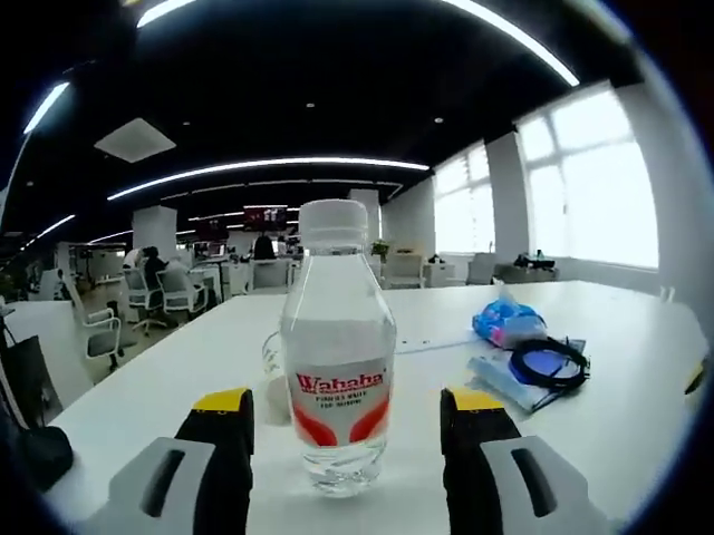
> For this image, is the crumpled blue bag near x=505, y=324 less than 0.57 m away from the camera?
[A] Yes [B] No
[A] Yes
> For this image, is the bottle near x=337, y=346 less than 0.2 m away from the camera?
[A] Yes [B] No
[A] Yes
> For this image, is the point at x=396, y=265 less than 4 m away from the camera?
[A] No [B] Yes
[B] Yes
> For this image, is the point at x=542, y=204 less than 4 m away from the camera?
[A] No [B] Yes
[B] Yes
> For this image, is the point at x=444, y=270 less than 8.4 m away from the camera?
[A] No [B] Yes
[B] Yes
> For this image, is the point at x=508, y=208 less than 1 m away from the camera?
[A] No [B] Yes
[A] No
